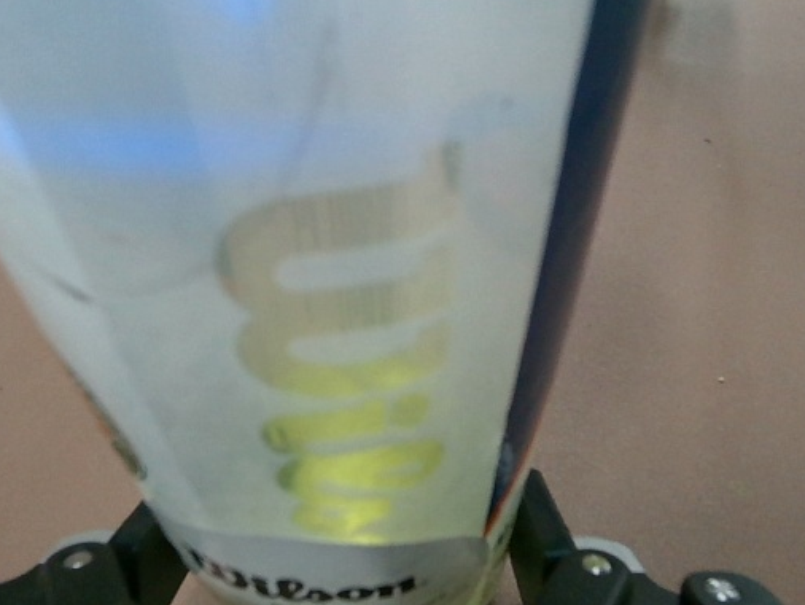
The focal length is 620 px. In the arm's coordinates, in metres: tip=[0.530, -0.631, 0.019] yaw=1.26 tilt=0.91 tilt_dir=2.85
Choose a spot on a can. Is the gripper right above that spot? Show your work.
Can: at (344, 245)
Going straight down, the gripper lands at: (361, 545)
Error right in the picture ≈ 0.009 m, after correcting for the viewing angle (in raw pixels, the point is left of the landing spot)
Error up in the picture ≈ -0.027 m, after correcting for the viewing angle (in raw pixels, the point is above the landing spot)
Picture right, in the arm's axes = (cos(yaw), sin(yaw)) = (cos(1.26), sin(1.26)) = (0.306, 0.952)
Picture up, in the arm's axes = (-sin(yaw), cos(yaw)) = (-0.952, 0.306)
Move = error right × picture right + error up × picture up = 0.009 × (0.306, 0.952) + (-0.027) × (-0.952, 0.306) = (0.028, 0.000) m
New position = tip + move = (0.530, -0.631) + (0.028, 0.000) = (0.558, -0.631) m
Distance to move = √(0.028² + 0.000²) = 0.028 m
Lined up (within 0.02 m)? 0.028 ≥ 0.02, so no
